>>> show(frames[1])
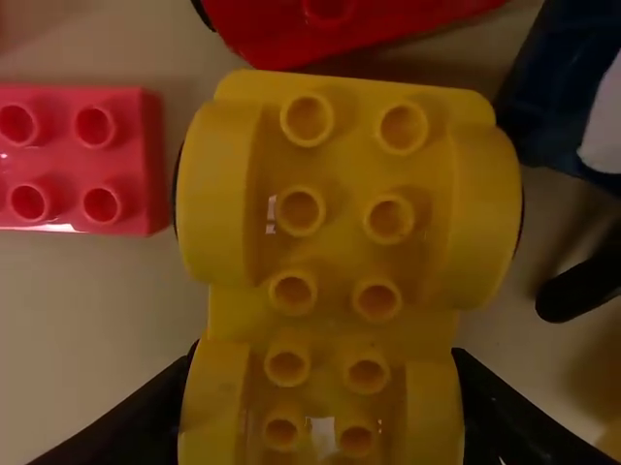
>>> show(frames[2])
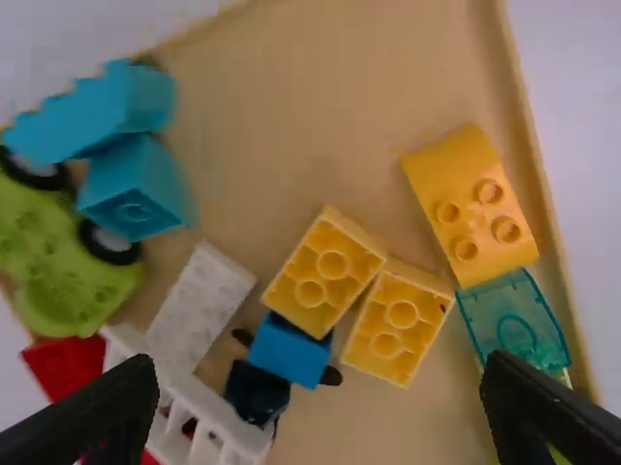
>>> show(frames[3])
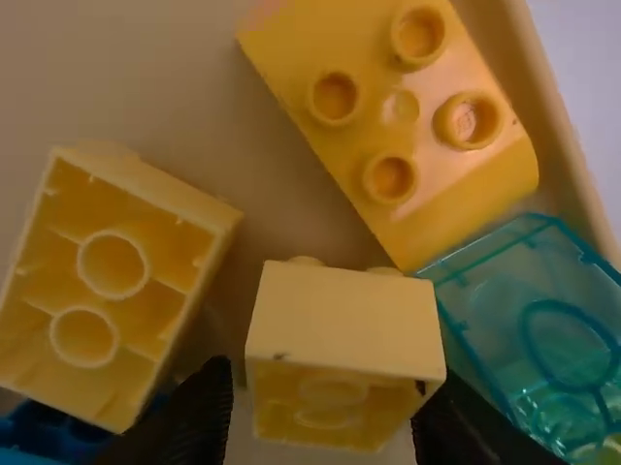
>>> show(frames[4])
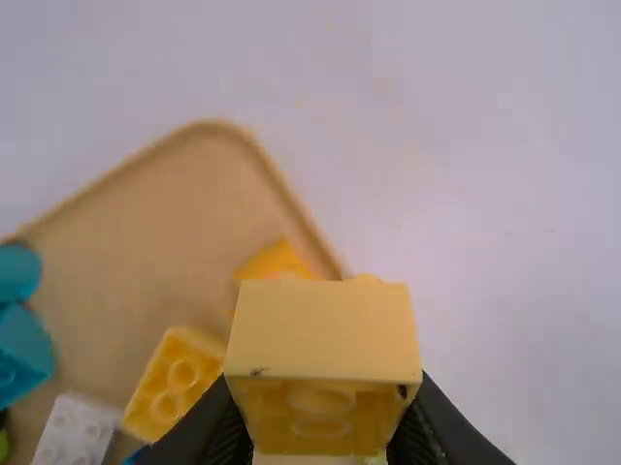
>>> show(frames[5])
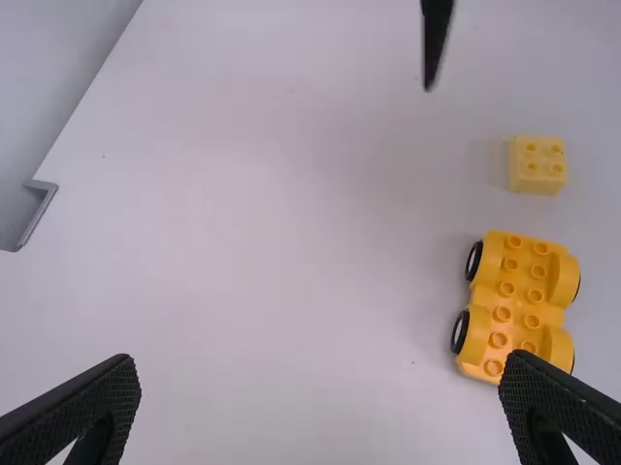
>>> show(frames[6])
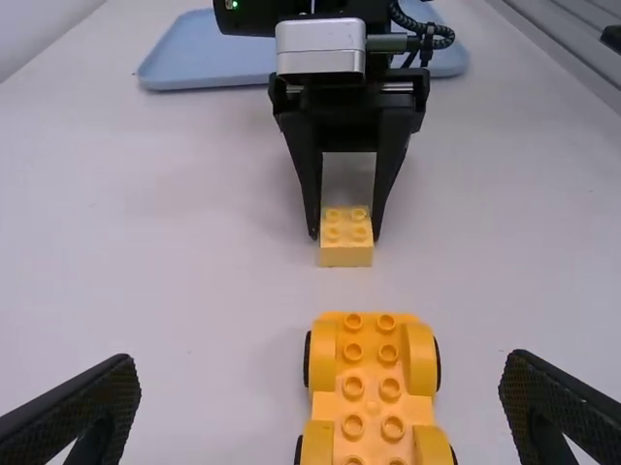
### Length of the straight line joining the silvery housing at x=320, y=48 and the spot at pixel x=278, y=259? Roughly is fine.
13 cm

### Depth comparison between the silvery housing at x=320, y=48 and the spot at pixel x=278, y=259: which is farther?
The spot at pixel x=278, y=259

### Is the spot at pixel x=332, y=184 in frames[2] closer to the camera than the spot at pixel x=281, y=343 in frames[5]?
Yes

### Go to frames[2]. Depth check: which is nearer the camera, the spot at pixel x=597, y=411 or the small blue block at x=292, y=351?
The spot at pixel x=597, y=411

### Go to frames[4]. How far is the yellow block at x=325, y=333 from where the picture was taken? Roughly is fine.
7 cm

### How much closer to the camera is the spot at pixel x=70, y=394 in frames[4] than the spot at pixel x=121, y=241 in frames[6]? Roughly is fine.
7 cm

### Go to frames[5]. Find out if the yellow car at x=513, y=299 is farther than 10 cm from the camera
Yes

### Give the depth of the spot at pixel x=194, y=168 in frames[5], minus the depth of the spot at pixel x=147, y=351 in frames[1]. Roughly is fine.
22 cm

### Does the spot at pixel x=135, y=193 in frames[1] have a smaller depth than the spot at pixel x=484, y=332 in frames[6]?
Yes

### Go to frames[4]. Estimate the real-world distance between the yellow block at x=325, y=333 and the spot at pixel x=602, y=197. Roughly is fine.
21 cm

